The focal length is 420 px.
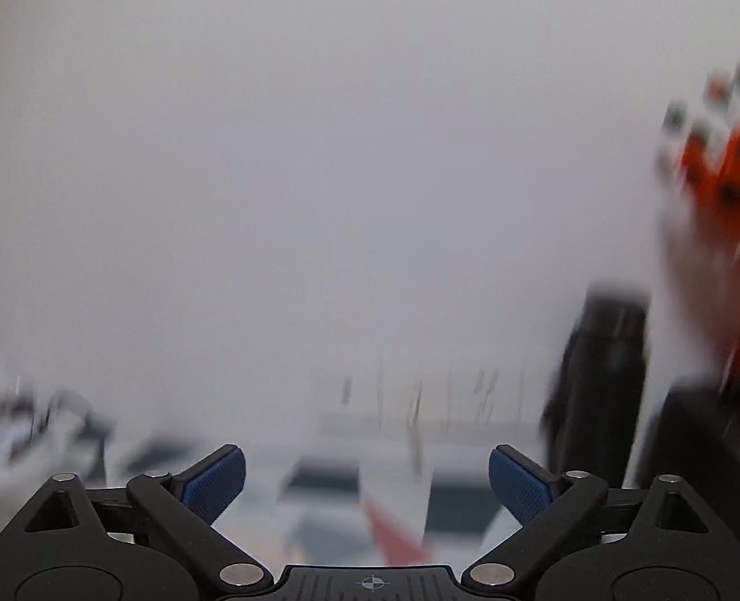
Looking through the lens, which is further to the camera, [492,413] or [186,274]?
[186,274]

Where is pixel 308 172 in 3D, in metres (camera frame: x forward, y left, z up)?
(0.494, 0.074, 0.155)

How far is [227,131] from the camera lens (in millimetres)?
508

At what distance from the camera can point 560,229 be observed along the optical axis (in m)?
0.44

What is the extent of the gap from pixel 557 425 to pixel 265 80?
0.56m

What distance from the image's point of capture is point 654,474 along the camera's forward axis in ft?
1.27

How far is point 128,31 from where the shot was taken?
51.4 cm

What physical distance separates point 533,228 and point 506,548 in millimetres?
436

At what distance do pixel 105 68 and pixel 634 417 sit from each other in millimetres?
891

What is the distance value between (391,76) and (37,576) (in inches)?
20.34

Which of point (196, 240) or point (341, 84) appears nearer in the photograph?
point (341, 84)

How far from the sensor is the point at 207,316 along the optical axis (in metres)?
0.56

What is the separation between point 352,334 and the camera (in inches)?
20.34

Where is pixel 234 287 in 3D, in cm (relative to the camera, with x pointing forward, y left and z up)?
(54.5, 17.9, 1.9)

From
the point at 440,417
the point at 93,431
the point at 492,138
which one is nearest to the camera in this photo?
the point at 492,138

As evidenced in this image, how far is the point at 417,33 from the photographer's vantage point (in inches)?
16.98

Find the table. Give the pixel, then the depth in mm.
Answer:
(331, 487), 494 mm

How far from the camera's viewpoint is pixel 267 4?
1.510 feet
